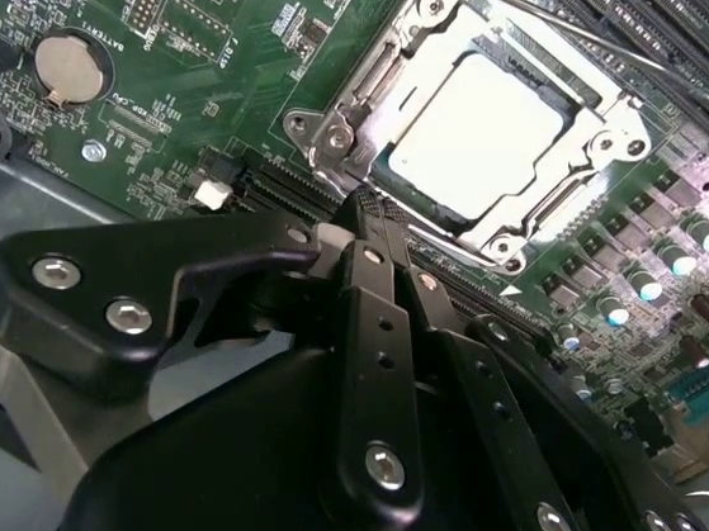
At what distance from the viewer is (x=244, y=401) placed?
0.233ft

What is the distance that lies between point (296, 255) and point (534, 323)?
13.4cm

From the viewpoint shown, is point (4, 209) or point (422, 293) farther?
point (4, 209)

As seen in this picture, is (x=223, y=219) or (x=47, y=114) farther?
(x=47, y=114)

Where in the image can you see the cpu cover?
(595, 150)

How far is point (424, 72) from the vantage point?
14.4cm

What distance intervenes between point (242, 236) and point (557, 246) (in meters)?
0.13

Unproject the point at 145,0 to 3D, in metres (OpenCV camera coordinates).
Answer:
(-0.060, -0.076, 0.138)

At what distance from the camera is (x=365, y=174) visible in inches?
6.38

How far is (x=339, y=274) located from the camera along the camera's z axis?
0.11 meters

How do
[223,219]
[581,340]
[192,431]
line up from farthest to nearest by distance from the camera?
[581,340] > [223,219] > [192,431]

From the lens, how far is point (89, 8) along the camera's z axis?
0.14m

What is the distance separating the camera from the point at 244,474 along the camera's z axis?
0.201 ft

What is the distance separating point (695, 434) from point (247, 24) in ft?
0.78

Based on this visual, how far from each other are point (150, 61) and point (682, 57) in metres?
0.16

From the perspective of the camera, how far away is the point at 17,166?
161 mm

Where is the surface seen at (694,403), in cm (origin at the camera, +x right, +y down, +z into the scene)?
(14.5, 5.9, 22.1)

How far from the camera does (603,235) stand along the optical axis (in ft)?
0.60
